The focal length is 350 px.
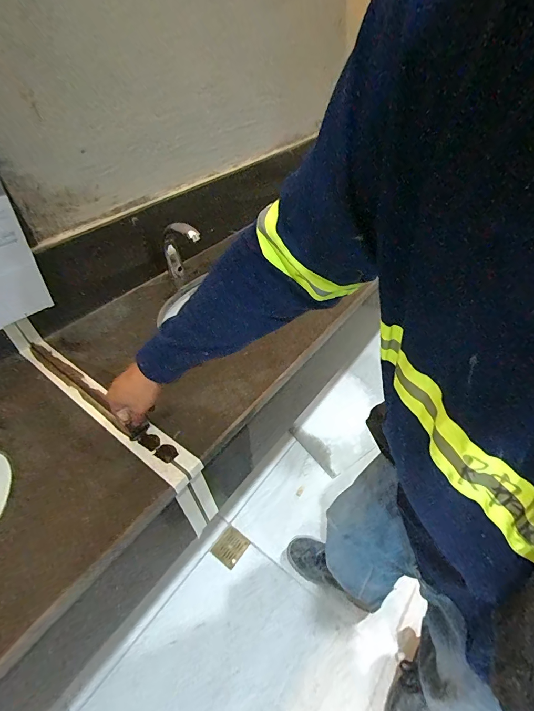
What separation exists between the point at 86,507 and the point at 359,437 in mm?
1191

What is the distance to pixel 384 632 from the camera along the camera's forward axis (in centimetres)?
103.6

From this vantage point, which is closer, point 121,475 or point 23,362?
point 121,475

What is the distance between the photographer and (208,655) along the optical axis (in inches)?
42.06

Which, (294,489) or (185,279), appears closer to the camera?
(185,279)

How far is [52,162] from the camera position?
79.4 cm

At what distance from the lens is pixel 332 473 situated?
1.429m

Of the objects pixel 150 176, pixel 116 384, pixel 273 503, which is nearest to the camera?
pixel 116 384

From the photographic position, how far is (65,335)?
0.869 m

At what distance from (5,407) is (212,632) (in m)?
0.892

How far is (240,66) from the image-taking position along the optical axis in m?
1.073

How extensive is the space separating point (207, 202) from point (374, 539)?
41.02 inches

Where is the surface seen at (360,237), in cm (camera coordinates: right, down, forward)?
(7.7, -9.8, 28.0)

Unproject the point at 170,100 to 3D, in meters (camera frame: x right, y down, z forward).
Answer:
(-0.248, -0.660, 0.876)

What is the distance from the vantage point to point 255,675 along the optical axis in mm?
1019

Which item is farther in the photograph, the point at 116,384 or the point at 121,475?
the point at 121,475

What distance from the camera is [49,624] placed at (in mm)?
456

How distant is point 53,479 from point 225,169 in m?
1.038

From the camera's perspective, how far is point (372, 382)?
166.6cm

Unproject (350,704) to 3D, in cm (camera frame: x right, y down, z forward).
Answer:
(21.9, 90.5, 95.5)

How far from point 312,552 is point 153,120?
4.363 feet

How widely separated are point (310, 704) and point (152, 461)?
879mm

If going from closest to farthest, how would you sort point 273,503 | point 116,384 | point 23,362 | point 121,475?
point 116,384
point 121,475
point 23,362
point 273,503
